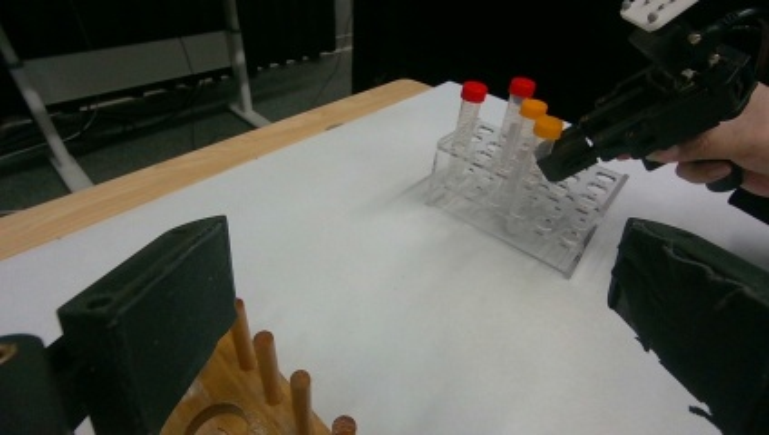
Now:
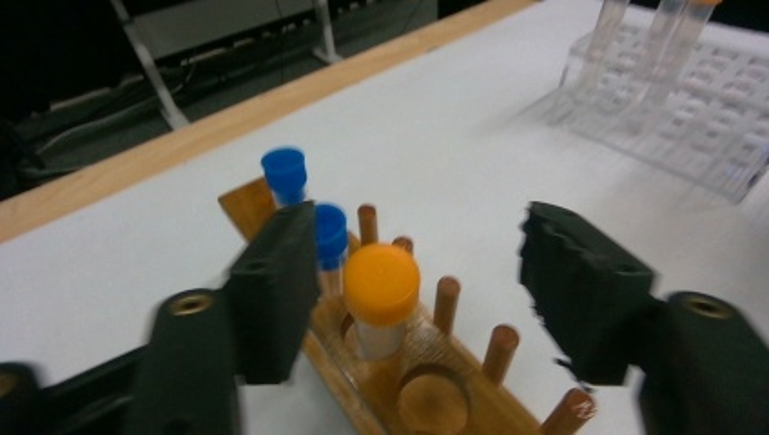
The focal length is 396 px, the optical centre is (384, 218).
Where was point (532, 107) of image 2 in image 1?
[414, 188]
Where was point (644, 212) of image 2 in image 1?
[499, 288]
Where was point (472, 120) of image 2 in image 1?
[360, 199]
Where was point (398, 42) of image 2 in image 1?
[301, 117]
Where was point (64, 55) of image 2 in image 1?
out of view
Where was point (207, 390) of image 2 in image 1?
on the gripper
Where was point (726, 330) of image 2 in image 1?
on the gripper
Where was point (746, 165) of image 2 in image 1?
[573, 247]
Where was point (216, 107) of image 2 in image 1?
[119, 158]
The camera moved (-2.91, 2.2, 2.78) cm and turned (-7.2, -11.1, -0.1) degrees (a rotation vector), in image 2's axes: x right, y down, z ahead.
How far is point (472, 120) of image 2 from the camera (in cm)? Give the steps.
In image 1: (360, 199)
Lens distortion: small
With the camera's turn undone = (360, 199) rotated by (7.2, 11.1, 0.1) degrees = (437, 148)
Shift in x = 437 - 472 = -35 px
Pixels from centre = 437 - 384 = 53 px
Depth = (focal length × move right - pixels from centre × move ahead) / shift = (396 × (-2.91) - 53 × 2.78) / (-35) = (-1152.36 - 147.34) / (-35) = -1299.7 / (-35) = 37.1 cm
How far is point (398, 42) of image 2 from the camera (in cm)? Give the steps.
In image 1: (301, 117)
Lens distortion: small
With the camera's turn undone = (301, 117) rotated by (7.2, 11.1, 0.1) degrees = (377, 65)
Shift in y = 65 - 42 = 23 px
Pixels from centre = 65 - 218 = -153 px
Depth = (focal length × move down - pixels from centre × move ahead) / shift = (396 × 2.2 - (-153) × 2.78) / 23 = (871.2 - (-425.34)) / 23 = 1296.54 / 23 = 56.4 cm
